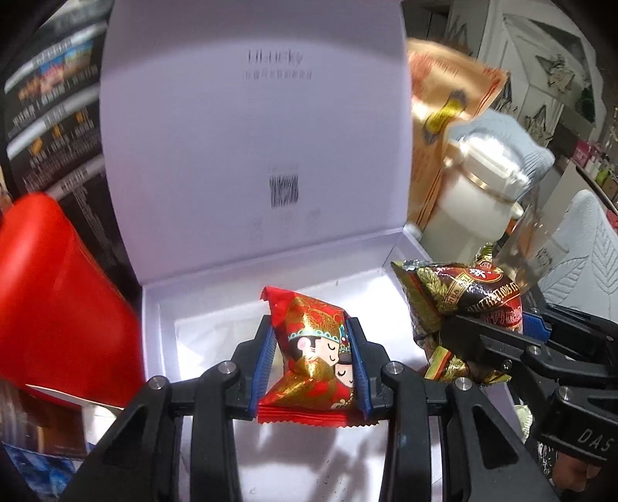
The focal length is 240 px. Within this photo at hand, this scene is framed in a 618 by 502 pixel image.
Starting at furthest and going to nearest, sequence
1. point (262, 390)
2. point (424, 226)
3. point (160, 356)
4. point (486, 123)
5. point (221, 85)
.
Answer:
point (424, 226), point (486, 123), point (160, 356), point (221, 85), point (262, 390)

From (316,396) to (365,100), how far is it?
0.571ft

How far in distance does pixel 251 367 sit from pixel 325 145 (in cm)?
13.4

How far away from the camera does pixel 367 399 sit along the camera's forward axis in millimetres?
66

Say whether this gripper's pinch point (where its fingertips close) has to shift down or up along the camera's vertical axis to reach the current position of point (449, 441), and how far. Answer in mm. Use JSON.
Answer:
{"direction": "down", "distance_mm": 20}

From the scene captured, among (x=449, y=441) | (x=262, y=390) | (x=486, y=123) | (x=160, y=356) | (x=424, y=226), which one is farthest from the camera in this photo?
(x=424, y=226)

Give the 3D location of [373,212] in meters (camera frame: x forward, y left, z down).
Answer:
(0.182, -0.053, -0.038)

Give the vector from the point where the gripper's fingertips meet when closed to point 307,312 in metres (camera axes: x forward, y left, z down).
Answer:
(-0.037, 0.000, -0.014)

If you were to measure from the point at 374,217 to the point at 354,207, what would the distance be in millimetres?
24

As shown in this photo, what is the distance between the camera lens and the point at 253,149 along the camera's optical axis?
12.7 cm

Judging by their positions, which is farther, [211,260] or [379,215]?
[379,215]

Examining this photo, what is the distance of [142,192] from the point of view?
111 millimetres

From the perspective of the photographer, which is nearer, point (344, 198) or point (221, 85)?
point (221, 85)

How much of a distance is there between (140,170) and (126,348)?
0.347ft

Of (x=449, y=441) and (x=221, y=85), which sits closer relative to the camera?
(x=449, y=441)

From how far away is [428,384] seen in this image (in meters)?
0.07

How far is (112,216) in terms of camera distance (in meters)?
0.12

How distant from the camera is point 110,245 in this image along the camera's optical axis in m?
0.13

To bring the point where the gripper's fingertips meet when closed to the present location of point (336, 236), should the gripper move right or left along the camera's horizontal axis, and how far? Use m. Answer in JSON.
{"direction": "right", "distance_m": 0.022}

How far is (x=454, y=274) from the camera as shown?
89 mm

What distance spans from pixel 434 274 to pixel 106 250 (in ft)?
0.70

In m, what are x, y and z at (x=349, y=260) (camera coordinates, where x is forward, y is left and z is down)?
(0.206, -0.037, -0.001)

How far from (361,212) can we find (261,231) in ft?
0.26

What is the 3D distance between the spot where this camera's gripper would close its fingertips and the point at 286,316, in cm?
3.9

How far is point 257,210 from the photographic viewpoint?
14.6 cm

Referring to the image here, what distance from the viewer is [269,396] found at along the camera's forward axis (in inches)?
2.84

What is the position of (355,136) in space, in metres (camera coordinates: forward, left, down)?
(0.145, -0.033, -0.086)
